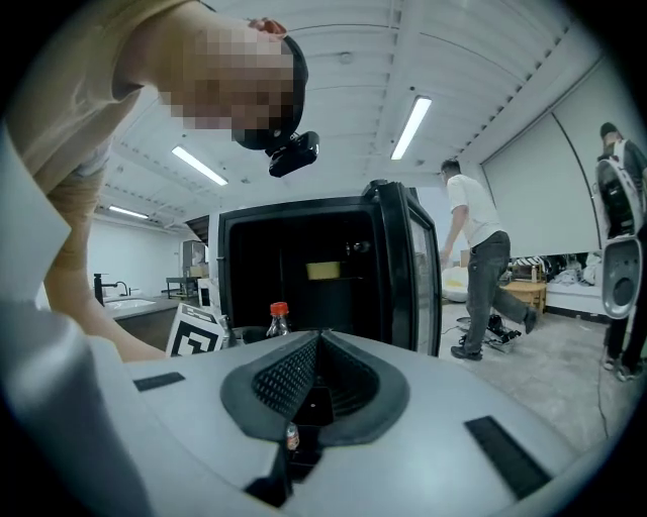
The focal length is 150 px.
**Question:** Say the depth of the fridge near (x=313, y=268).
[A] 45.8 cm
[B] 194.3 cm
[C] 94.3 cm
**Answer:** A

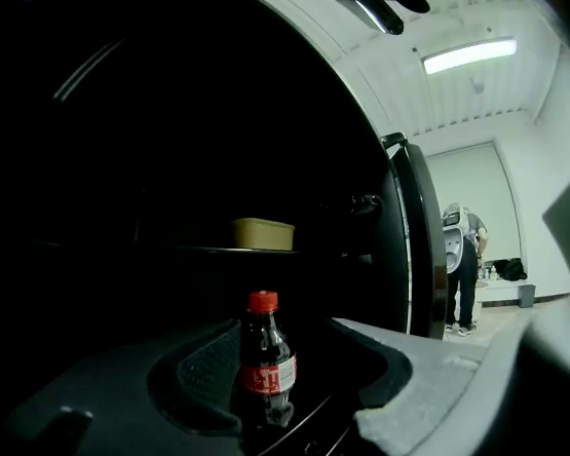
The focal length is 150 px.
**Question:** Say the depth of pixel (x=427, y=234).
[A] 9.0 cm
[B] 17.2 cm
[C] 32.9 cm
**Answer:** B

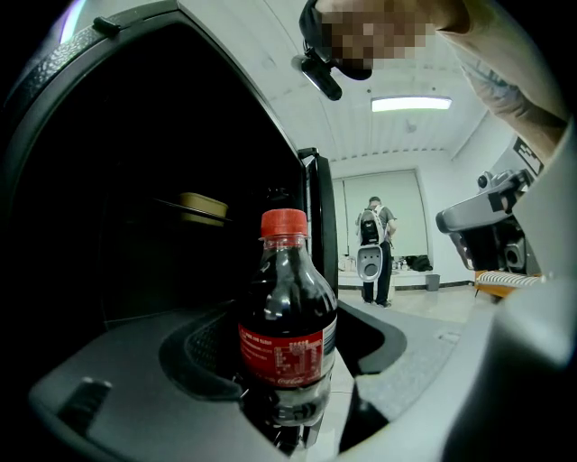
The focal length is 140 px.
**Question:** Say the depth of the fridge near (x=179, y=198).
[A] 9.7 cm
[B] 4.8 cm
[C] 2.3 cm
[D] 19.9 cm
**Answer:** D

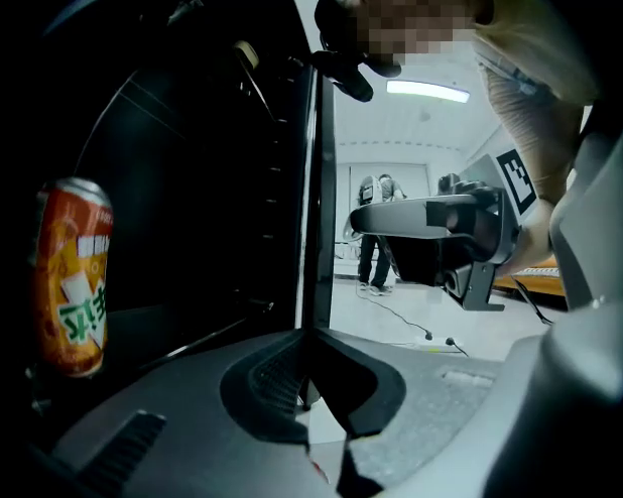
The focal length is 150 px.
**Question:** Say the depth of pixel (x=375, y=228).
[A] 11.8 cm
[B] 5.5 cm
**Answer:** A

